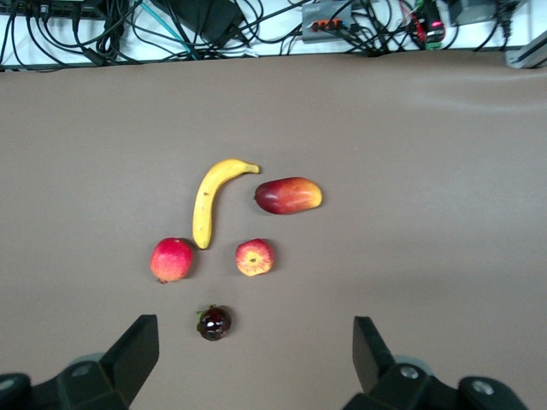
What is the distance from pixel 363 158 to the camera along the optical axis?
64.3 centimetres

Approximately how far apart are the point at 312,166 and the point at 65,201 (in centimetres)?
50.8

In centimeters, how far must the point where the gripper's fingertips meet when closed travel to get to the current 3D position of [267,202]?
44.6

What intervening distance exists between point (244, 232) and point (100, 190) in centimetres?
30.9

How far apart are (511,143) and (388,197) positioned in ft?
0.844

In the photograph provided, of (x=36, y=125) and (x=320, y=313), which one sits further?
(x=36, y=125)

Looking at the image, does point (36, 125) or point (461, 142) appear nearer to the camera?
point (461, 142)

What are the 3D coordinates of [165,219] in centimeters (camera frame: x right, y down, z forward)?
(-22.2, 2.3, 66.2)

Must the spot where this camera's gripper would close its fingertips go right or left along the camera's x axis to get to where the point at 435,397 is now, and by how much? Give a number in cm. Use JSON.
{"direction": "right", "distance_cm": 5.8}

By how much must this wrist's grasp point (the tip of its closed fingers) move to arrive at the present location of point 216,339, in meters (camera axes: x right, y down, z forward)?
(-0.099, 0.179, 0.444)

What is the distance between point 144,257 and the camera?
66.2 centimetres

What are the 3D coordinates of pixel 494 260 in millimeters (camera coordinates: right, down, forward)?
(414, 99, 623)

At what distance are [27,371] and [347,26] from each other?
3.056 ft

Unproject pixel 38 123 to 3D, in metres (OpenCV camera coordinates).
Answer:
(-0.496, -0.177, 0.683)

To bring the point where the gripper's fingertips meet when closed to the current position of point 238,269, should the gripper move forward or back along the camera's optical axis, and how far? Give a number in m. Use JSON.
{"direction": "forward", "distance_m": 0.486}

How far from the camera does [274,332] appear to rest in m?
0.642

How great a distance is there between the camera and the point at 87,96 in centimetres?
68.0

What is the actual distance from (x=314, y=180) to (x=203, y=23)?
1.248ft

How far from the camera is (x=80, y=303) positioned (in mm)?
665

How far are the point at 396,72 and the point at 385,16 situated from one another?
115mm

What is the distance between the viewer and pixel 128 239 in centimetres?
66.4

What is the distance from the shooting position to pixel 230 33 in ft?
2.154

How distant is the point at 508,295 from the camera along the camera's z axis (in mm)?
620

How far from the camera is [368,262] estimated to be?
0.636 metres
